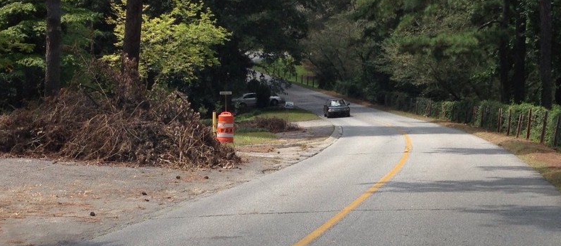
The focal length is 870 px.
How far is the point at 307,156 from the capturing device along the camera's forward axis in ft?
87.4

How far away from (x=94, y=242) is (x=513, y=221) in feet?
18.1

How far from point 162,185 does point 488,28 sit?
27.8 m

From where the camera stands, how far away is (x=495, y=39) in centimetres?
4108

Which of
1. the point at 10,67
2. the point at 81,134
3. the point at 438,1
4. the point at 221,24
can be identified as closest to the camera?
the point at 81,134

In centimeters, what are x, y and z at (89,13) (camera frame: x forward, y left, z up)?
(3908, 821, 477)

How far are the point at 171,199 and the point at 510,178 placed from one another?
7.53 m

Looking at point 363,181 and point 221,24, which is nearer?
point 363,181

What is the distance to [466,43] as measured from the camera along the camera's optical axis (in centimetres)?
4036

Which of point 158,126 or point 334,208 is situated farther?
point 158,126

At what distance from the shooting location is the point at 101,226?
12336 mm

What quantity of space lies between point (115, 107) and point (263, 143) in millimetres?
10003

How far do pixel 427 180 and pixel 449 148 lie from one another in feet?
39.2

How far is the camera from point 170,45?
143 feet

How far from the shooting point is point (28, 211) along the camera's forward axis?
45.1 ft

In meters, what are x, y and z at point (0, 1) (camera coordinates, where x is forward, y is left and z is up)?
(38.35, 11.73, 5.11)

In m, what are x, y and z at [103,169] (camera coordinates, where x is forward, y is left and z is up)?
(19.82, 3.88, -1.03)

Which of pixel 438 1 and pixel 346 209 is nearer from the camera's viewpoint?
pixel 346 209

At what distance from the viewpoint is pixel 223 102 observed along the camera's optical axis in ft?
176

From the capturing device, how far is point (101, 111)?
22692 millimetres

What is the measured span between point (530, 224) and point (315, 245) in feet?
11.2

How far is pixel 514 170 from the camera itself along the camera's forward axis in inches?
820

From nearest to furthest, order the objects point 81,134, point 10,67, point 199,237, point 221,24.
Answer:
point 199,237
point 81,134
point 10,67
point 221,24
